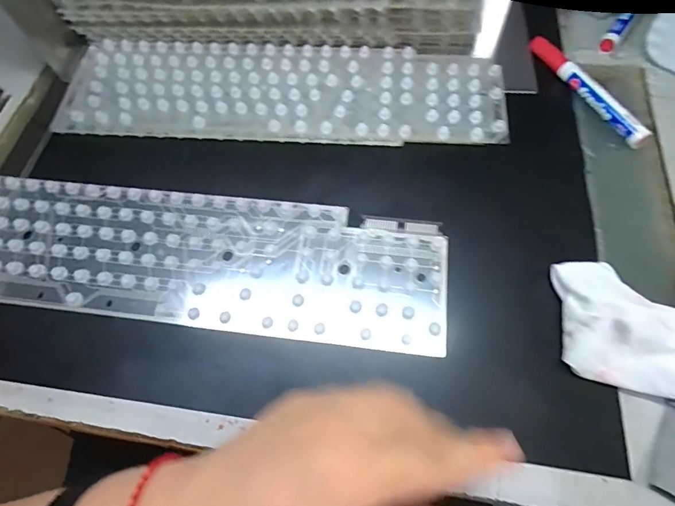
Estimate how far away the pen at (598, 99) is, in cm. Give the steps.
Edges: (532, 39), (644, 143)
Physical size across the view ≈ 13.8 cm
Apparent size = sqrt((644 - 532)^2 + (143 - 39)^2) = 153 px
Focal length ≈ 400 px
Depth = focal length * physical size / apparent size = 400 * 13.8 / 153 = 36.1 cm
